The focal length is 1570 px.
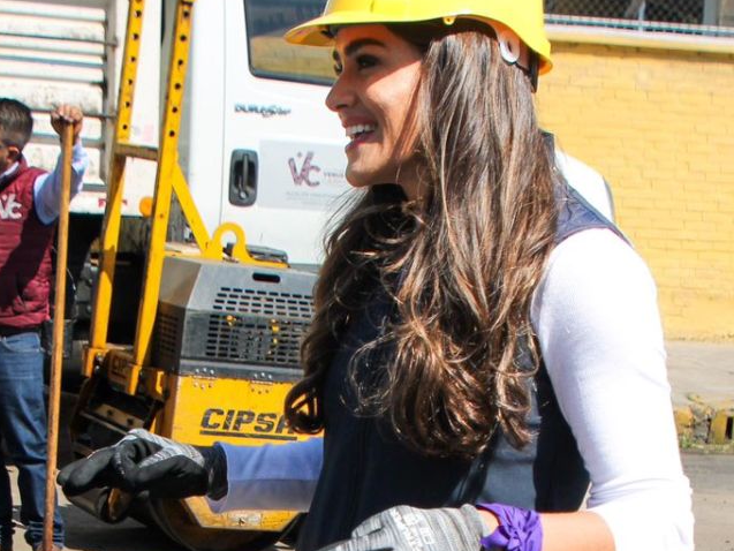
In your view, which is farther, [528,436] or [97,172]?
[97,172]

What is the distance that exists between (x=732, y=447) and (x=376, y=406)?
28.2 ft

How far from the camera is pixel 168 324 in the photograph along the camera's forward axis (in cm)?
645

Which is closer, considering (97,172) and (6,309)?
(6,309)

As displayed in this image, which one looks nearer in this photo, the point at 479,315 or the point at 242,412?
the point at 479,315

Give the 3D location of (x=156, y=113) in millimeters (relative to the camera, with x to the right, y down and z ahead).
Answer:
(-1010, -776, 7469)

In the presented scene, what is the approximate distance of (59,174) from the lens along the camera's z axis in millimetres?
6198

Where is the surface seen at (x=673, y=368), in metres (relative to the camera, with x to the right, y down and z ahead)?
(2.27, 0.69, 11.65)

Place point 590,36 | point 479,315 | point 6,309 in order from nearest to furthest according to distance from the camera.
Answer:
point 479,315 → point 6,309 → point 590,36

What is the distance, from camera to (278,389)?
636 centimetres

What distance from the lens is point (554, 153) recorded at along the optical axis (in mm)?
2169

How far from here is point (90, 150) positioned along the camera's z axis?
7.48 meters

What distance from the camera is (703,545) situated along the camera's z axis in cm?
738

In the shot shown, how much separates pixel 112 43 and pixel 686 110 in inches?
251

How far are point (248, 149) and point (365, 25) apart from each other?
538 cm

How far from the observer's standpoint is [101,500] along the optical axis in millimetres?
4509

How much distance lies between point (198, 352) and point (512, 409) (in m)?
4.47

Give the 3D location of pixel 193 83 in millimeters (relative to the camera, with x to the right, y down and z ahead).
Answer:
(-822, -906, 7363)

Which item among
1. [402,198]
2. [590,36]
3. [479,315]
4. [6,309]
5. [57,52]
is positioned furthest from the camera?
[590,36]

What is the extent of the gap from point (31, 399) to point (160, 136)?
120 cm

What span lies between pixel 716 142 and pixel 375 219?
10.9 metres

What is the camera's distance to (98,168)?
7516mm

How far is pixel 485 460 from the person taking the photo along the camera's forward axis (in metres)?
1.95
